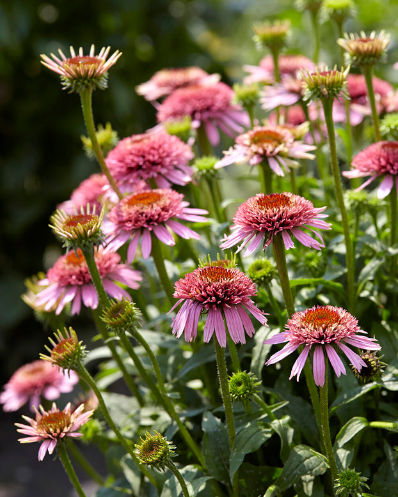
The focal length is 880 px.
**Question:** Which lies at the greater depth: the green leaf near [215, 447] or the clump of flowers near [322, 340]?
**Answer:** The green leaf.

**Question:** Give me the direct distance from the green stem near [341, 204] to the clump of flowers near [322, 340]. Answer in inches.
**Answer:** 6.3 inches.

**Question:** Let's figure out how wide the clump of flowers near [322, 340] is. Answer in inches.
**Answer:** 3.1 inches.

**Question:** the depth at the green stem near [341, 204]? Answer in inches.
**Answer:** 29.3 inches.

